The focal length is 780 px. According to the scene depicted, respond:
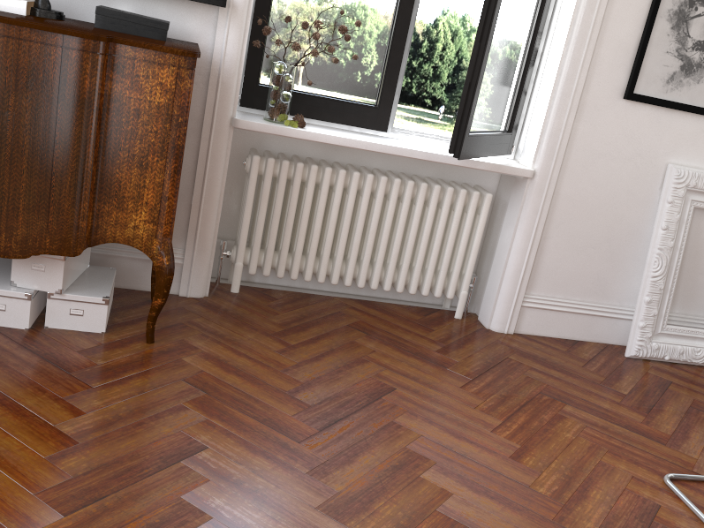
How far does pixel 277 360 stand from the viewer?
336cm

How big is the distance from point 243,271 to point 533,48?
1.92 meters

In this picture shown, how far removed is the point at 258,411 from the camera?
291cm

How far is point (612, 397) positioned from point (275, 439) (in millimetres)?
1801

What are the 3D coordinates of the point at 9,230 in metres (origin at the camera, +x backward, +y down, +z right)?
(-2.94, -0.12, -1.28)

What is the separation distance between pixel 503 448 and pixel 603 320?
1.68 metres

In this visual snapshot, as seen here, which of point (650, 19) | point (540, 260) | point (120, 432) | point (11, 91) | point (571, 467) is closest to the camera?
point (120, 432)

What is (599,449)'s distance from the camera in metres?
3.16

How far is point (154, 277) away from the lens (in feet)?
12.0

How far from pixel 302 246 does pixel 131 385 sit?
139 centimetres

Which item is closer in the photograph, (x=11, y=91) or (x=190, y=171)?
(x=11, y=91)

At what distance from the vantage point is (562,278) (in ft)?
14.0

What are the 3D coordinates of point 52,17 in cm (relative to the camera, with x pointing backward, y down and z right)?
(-306, -96, -116)

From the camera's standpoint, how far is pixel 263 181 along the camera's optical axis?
3.92m

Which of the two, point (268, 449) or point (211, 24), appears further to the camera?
point (211, 24)

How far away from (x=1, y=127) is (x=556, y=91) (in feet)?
8.41

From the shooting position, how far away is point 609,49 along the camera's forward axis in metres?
3.91

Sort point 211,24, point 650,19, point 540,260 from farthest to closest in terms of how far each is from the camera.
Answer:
point 540,260 → point 650,19 → point 211,24

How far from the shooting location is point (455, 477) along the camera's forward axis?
8.97 ft

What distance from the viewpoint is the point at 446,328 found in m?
4.18

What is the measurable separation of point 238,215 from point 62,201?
1349mm

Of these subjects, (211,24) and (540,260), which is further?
(540,260)

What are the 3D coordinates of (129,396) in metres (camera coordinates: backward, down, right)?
(-2.82, 0.48, -0.81)
